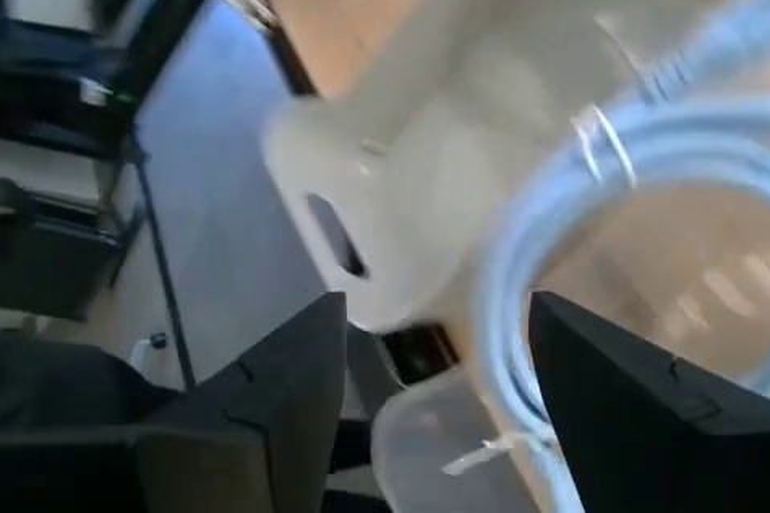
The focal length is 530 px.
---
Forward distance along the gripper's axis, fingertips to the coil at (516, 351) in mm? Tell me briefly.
Roughly 58 mm.

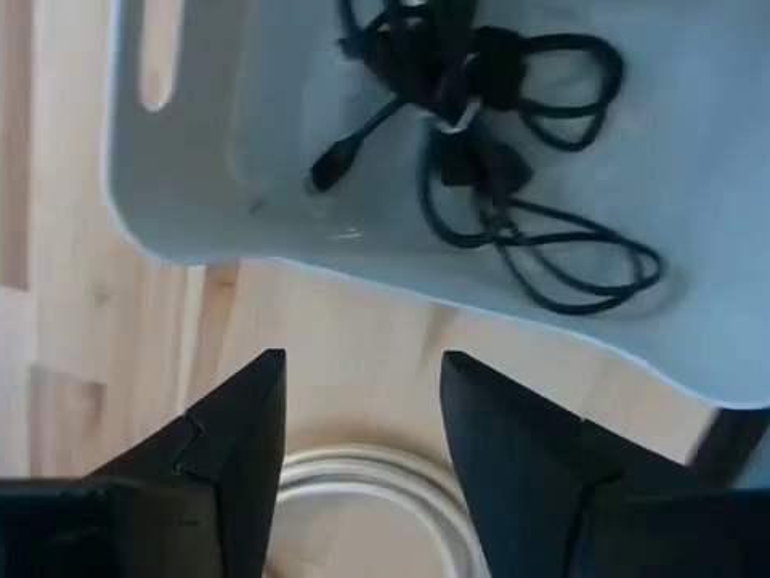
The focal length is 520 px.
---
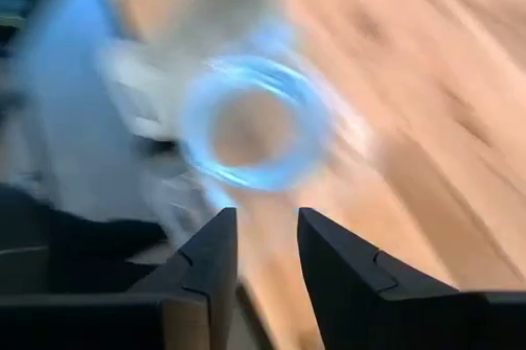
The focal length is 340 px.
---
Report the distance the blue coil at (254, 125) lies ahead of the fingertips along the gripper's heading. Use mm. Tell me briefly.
275 mm forward.

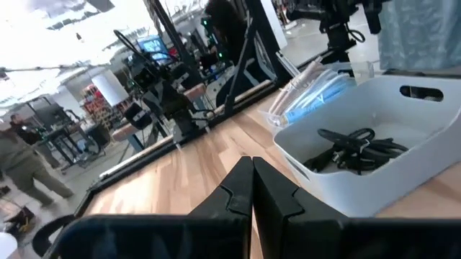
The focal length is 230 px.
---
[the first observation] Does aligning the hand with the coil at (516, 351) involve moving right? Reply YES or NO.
YES

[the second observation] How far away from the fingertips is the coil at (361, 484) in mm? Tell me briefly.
Estimated at 151 mm.

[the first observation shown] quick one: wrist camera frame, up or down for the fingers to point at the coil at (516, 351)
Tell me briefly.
Down, in its own frame.

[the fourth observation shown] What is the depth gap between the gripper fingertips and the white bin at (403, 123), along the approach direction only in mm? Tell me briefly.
About 231 mm along the axis.

